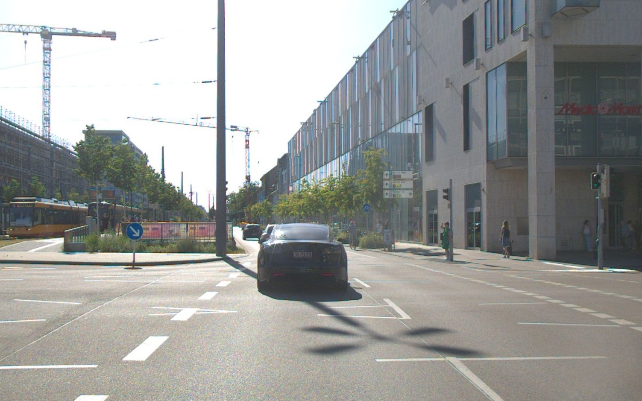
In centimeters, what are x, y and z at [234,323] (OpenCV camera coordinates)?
(-126, 170, 997)

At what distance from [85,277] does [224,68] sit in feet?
47.6

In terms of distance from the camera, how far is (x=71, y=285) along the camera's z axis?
1607 centimetres

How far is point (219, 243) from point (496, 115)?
1573 cm

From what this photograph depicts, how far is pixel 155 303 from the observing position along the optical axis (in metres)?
12.3

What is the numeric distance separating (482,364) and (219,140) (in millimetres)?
24336

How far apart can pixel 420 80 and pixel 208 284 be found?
3492cm

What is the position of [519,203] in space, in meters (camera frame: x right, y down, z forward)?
(10.58, 0.16, 37.11)

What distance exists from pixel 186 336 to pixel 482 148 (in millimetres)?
30703

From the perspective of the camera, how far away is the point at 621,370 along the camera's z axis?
7158 millimetres

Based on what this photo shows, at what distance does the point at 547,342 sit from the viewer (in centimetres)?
869

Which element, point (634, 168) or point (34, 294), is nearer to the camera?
point (34, 294)

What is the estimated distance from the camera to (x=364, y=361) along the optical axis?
734cm

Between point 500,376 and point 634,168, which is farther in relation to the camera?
point 634,168

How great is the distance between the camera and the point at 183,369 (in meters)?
6.98

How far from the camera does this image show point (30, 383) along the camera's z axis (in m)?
6.24

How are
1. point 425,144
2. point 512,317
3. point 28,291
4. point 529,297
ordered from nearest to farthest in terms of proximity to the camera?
1. point 512,317
2. point 529,297
3. point 28,291
4. point 425,144

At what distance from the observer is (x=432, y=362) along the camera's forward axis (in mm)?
7312

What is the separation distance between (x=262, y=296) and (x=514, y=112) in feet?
79.9

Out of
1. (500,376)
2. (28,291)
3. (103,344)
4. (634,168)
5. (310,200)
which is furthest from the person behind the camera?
(310,200)

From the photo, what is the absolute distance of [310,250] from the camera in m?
13.9

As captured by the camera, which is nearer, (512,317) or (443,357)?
(443,357)

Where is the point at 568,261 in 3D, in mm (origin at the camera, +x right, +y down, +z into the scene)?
(10355, 2416, 29172)
